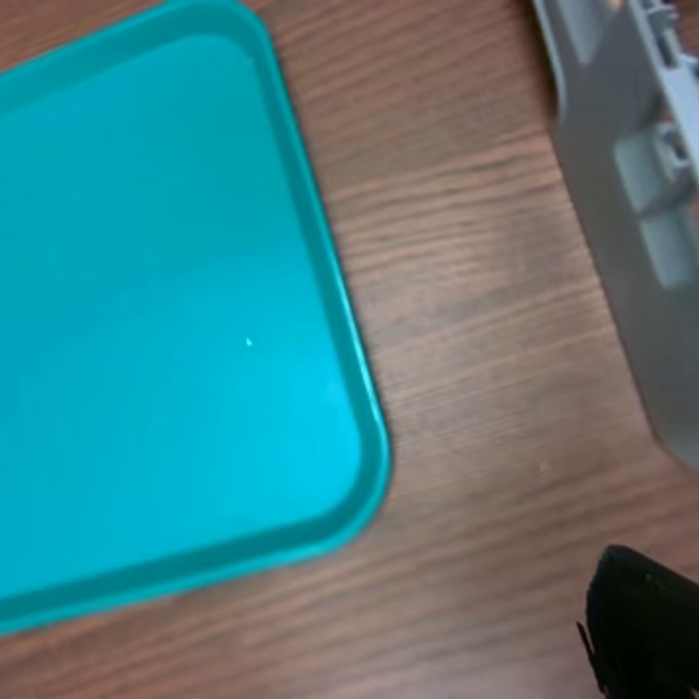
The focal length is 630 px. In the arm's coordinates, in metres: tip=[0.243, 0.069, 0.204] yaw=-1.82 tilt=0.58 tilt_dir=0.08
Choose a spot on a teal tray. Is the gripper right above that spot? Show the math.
Teal tray: pixel (22, 358)
Where the gripper would land: (377, 473)
Gap right in the picture: about -0.198 m
Gap up in the picture: about 0.057 m
Picture right, in the arm's axes = (cos(yaw), sin(yaw)) = (cos(-1.82), sin(-1.82)) = (-0.247, -0.969)
Picture up, in the arm's axes = (-sin(yaw), cos(yaw)) = (0.969, -0.247)
Move = gap right * picture right + gap up * picture up = -0.198 * (-0.247, -0.969) + 0.057 * (0.969, -0.247) = (0.104, 0.178) m
Target = tip + move = (0.243, 0.069) + (0.104, 0.178) = (0.347, 0.247) m
Length of the move = sqrt(0.104^2 + 0.178^2) = 0.206 m
Lined up (within 0.02 m)? 0.206 >= 0.02, so no
